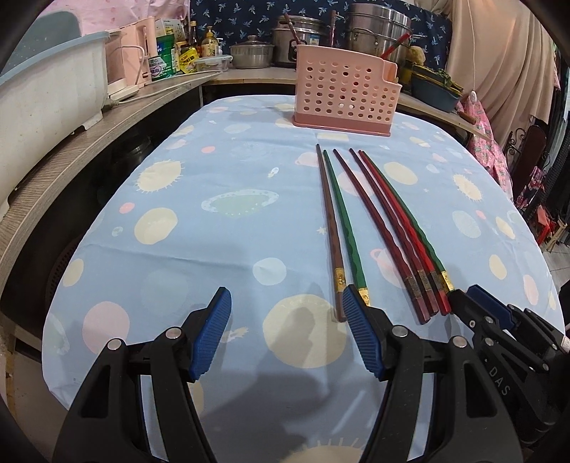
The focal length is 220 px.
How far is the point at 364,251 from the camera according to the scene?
17.3 centimetres

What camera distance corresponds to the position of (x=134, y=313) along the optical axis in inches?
4.89

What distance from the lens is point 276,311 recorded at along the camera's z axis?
0.454ft

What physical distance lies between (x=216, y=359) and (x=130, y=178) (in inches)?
10.13

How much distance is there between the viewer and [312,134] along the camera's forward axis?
1.039 ft

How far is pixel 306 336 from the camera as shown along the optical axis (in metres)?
0.128

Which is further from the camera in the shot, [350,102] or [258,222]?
[350,102]

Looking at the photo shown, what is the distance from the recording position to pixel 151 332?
118mm

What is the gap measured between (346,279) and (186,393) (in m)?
0.132

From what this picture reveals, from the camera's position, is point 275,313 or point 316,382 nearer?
point 316,382

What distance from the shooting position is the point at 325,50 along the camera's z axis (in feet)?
0.794

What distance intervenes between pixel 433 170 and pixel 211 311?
35.2 centimetres

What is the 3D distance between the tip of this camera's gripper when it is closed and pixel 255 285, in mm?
29

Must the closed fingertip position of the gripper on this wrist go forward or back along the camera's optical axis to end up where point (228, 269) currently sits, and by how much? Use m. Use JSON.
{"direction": "forward", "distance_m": 0.027}

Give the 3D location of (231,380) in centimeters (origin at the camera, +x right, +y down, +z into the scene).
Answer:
(-3.3, 8.9, 10.5)

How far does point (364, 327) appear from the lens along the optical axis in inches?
3.32

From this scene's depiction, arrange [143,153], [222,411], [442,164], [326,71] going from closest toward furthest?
[222,411]
[326,71]
[442,164]
[143,153]

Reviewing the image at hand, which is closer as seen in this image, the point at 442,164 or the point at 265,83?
the point at 442,164

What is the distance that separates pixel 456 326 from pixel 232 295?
7.10 inches

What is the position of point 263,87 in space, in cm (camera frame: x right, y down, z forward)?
(-6.7, -43.7, 56.4)

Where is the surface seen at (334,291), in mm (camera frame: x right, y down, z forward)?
(35, 43, 150)

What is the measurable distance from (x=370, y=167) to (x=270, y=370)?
0.816 feet

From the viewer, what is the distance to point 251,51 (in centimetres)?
63.8

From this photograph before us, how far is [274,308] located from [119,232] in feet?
0.558

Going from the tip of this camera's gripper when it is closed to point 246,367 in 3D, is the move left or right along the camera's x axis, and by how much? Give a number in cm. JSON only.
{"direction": "left", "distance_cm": 2.3}

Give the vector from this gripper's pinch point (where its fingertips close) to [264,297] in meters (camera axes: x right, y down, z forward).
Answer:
(-0.014, 0.011, 0.014)

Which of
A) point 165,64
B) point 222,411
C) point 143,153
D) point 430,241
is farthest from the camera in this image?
point 165,64
